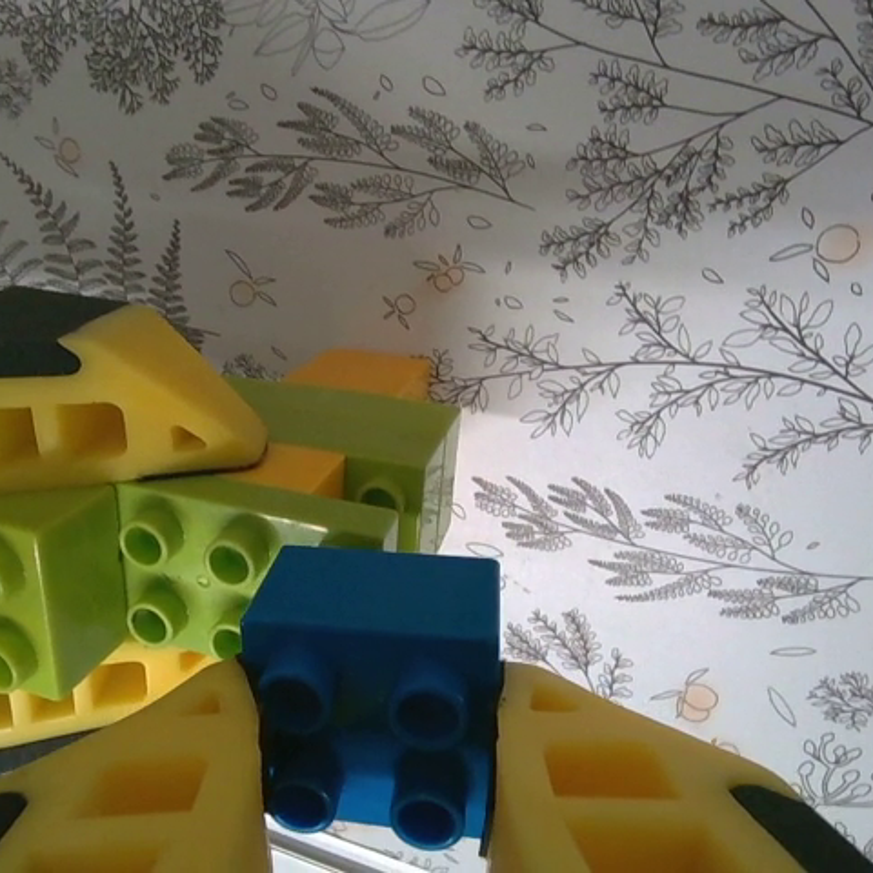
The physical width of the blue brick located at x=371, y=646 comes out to 0.028 m.
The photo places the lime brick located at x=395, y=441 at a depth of 0.144 m.
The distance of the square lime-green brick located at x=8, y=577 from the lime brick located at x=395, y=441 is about 0.074 m.
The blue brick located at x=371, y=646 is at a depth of 0.083 m.
